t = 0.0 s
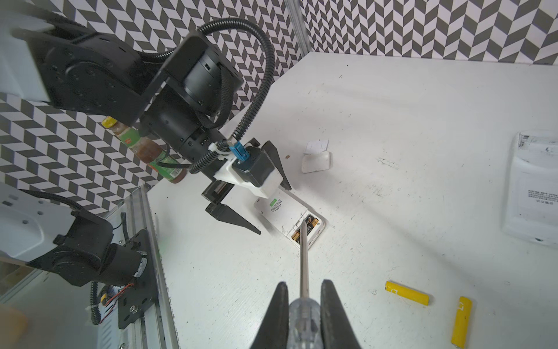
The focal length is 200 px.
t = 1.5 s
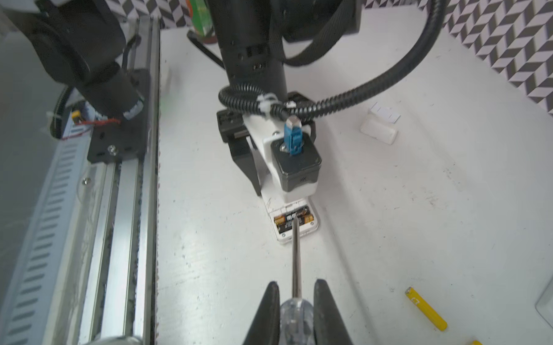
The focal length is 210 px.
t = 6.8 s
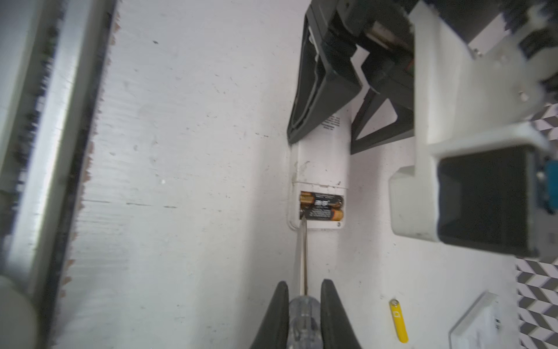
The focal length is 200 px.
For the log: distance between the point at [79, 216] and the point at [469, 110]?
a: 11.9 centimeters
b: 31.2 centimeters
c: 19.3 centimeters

c: 19.3 centimeters

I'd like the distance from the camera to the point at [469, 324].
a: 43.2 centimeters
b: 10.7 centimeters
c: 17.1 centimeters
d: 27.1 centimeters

d: 27.1 centimeters

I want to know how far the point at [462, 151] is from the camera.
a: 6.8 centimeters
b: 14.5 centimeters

a: 6.8 centimeters

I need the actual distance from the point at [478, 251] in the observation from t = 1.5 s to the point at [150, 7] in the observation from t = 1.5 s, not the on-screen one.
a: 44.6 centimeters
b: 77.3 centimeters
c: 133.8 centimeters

b: 77.3 centimeters

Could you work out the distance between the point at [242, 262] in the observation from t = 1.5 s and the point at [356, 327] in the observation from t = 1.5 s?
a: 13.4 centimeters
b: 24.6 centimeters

a: 13.4 centimeters

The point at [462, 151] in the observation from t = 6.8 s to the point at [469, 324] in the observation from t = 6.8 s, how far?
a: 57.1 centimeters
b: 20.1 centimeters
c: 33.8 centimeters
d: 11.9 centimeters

c: 33.8 centimeters

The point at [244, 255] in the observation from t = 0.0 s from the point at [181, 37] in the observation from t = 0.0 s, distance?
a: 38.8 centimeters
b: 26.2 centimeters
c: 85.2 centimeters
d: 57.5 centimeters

d: 57.5 centimeters

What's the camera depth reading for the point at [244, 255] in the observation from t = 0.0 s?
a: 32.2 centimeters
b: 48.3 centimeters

a: 32.2 centimeters

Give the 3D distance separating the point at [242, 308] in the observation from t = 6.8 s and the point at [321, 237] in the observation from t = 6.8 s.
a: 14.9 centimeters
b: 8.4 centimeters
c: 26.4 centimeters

b: 8.4 centimeters

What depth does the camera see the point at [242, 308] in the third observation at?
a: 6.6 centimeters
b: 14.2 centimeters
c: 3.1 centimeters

b: 14.2 centimeters

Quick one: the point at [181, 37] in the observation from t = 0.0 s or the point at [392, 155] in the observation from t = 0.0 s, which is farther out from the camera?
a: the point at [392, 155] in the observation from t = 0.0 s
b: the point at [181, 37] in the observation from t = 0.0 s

b: the point at [181, 37] in the observation from t = 0.0 s

